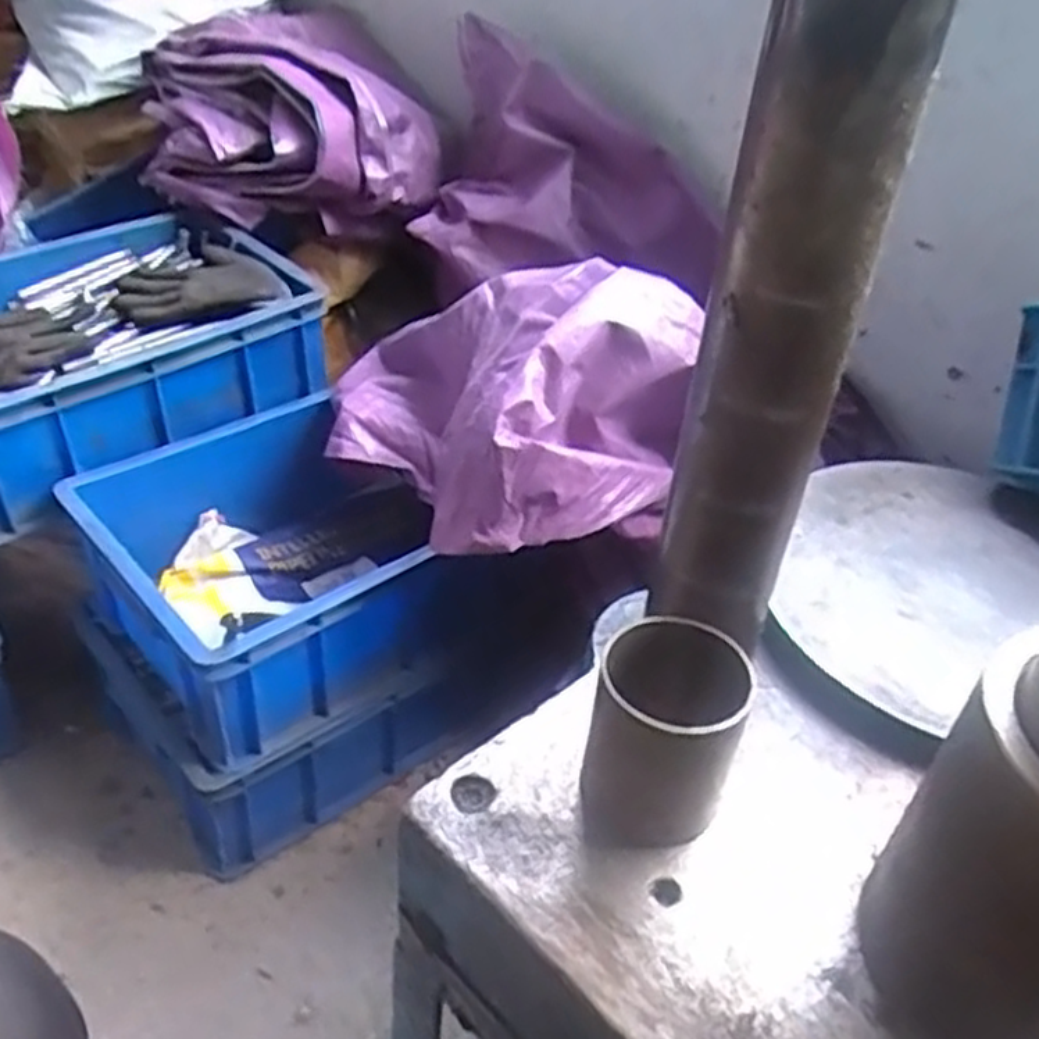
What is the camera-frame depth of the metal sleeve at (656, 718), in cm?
47.1
